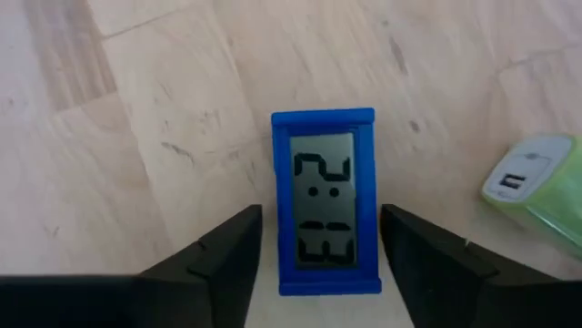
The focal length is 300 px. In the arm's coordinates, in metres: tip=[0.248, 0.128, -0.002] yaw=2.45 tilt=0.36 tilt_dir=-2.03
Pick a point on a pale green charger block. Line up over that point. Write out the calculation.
Pale green charger block: pixel (536, 187)
Where the gripper would land: (320, 214)
Offset right in the image ≈ 0.064 m
Offset up in the image ≈ 0.012 m
Image right, in the arm's axes = (cos(yaw), sin(yaw)) = (cos(2.45), sin(2.45)) = (-0.770, 0.638)
Image up, in the arm's axes = (-sin(yaw), cos(yaw)) = (-0.638, -0.770)
Move = offset right · image right + offset up · image up = 0.064 · (-0.770, 0.638) + 0.012 · (-0.638, -0.770) = (-0.057, 0.032) m
Target = tip + move = (0.248, 0.128) + (-0.057, 0.032) = (0.191, 0.160) m
Length of the move = √((-0.057)² + 0.032²) = 0.065 m
Lined up already (within 0.02 m)? 0.065 ≥ 0.02, so no
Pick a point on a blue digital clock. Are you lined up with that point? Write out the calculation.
Blue digital clock: pixel (323, 200)
Where the gripper would land: (320, 214)
Offset right in the image ≈ 0.000 m
Offset up in the image ≈ 0.006 m
Image right, in the arm's axes = (cos(yaw), sin(yaw)) = (cos(2.45), sin(2.45)) = (-0.770, 0.638)
Image up, in the arm's axes = (-sin(yaw), cos(yaw)) = (-0.638, -0.770)
Move = offset right · image right + offset up · image up = 0.000 · (-0.770, 0.638) + 0.006 · (-0.638, -0.770) = (-0.004, -0.005) m
Target = tip + move = (0.248, 0.128) + (-0.004, -0.005) = (0.244, 0.123) m
Length of the move = √((-0.004)² + (-0.005)²) = 0.006 m
Lined up (within 0.02 m)? 0.006 < 0.02, so yes
